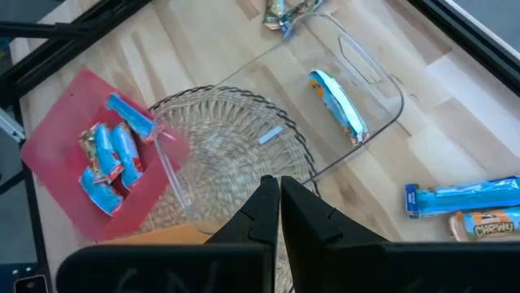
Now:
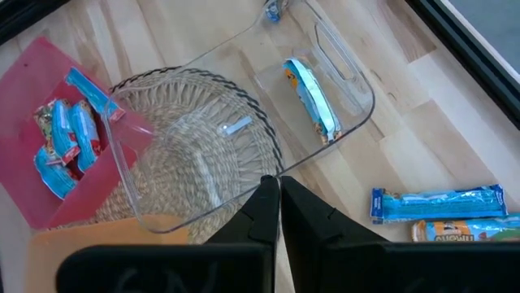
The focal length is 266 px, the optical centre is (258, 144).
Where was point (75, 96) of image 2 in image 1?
[115, 119]
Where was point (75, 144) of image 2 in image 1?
[119, 162]
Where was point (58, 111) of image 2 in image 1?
[101, 134]
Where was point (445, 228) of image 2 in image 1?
[484, 217]
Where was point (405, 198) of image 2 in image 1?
[439, 191]
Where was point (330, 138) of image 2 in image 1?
[359, 140]
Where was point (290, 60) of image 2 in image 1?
[315, 71]
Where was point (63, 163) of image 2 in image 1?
[108, 181]
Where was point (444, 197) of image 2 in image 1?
[478, 187]
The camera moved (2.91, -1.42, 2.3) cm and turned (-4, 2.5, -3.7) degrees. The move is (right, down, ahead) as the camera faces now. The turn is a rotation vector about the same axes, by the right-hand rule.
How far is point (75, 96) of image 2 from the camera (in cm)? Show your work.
In image 1: (115, 119)
Lens distortion: small
Corrected for the turn = (115, 119) rotated by (4, -2.5, 3.7) degrees = (101, 89)
Disparity in x = 101 − 75 = 26 px
Pixels from centre = 101 − 258 = -157 px
Depth = (focal length × move right − pixels from centre × move ahead) ÷ disparity = (266 × 2.91 − (-157) × 2.3) ÷ 26 = (774.06 − (-361.1)) ÷ 26 = 1135.16 ÷ 26 = 43.7 cm
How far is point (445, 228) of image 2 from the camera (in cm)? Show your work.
In image 1: (484, 217)
Lens distortion: small
Corrected for the turn = (484, 217) rotated by (4, -2.5, 3.7) degrees = (457, 208)
Disparity in y = 208 − 228 = -20 px
Pixels from centre = 208 − 144 = 64 px
Depth = (focal length × move down − pixels from centre × move ahead) ÷ disparity = (266 × (-1.42) − 64 × 2.3) ÷ (-20) = (-377.72 − 147.2) ÷ (-20) = -524.92 ÷ (-20) = 26.2 cm
